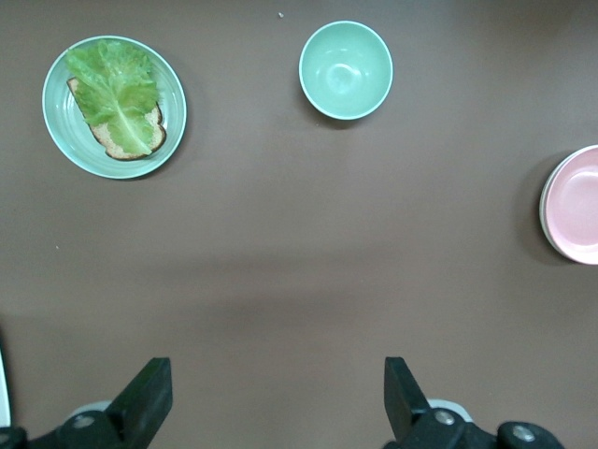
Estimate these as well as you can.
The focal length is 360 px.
What depth would a depth sensor at the camera report for the pink plate at pixel 572,204? In mm, please. Digits only.
Answer: 614
I need the width of the pale green bowl at pixel 345,70. In mm, please. Digits only.
Answer: 138
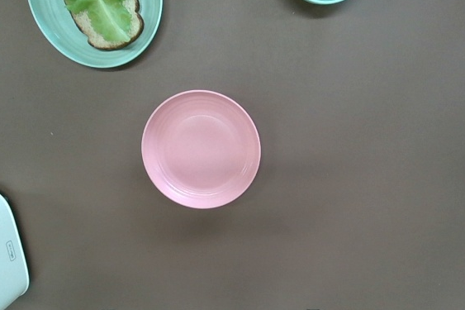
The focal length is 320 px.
What depth would a depth sensor at the camera report for the pink plate at pixel 201,148? In mm, please. Digits only.
Answer: 554
I need the width of the pink plate at pixel 201,148. In mm, please. Digits only.
Answer: 200
